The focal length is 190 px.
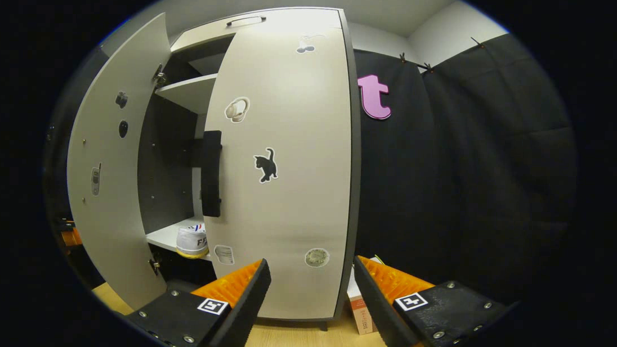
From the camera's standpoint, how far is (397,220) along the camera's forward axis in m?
0.83

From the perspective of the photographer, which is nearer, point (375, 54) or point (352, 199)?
point (352, 199)

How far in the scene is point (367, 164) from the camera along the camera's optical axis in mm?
805

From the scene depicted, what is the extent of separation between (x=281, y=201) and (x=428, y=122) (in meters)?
1.02

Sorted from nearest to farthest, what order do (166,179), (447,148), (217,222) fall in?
(217,222) < (166,179) < (447,148)

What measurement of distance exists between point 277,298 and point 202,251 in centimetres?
19.5

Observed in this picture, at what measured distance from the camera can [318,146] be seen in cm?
29.3

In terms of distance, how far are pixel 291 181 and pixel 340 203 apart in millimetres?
92

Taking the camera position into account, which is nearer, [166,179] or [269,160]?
[269,160]

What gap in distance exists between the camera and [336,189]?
294 millimetres

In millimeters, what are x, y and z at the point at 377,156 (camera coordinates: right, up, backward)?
(331, 96, -813)

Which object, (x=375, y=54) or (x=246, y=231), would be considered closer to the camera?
(x=246, y=231)

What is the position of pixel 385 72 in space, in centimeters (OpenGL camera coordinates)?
(46.6, 69.1, -84.6)

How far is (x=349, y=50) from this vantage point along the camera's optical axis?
30.7cm

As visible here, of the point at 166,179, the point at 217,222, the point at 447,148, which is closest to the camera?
the point at 217,222

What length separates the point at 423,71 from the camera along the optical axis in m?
0.90

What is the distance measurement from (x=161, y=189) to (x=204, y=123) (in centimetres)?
35.6

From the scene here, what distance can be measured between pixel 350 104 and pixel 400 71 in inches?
38.00

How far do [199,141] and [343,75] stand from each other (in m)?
0.61

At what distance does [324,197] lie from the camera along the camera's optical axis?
0.29 m

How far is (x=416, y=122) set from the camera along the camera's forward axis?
843 millimetres

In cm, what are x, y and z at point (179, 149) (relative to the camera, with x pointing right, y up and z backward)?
(-46.0, 10.0, -51.6)

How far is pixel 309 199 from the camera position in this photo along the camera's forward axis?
29.0 cm
